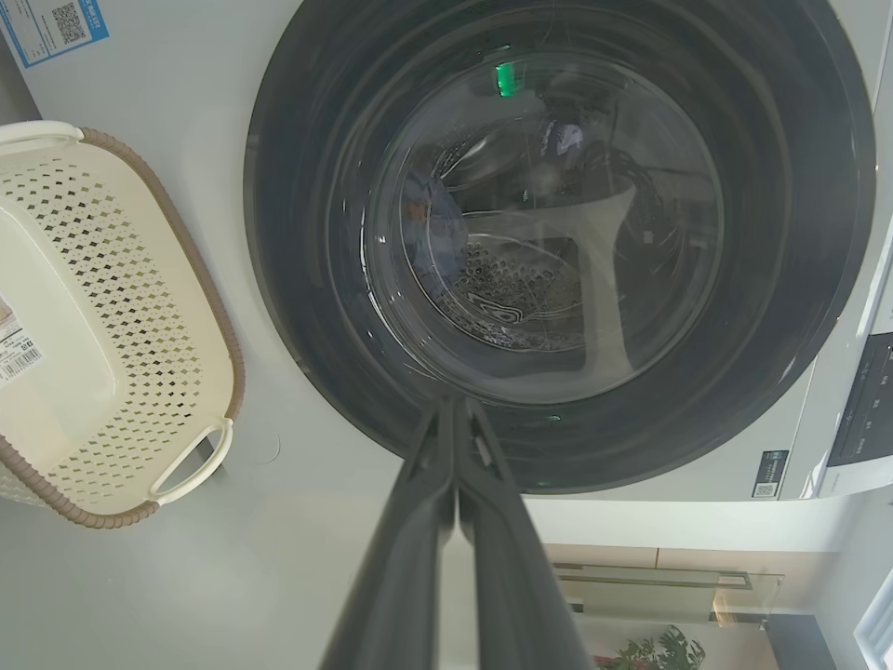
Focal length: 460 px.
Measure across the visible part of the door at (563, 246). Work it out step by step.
Actual size ≈ 43.4 cm
Edge pixels: (248, 246), (865, 246)
Apparent size = 865 − 248 = 617 px
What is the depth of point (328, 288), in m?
0.375
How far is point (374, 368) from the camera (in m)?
0.404
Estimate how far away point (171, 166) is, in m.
0.371
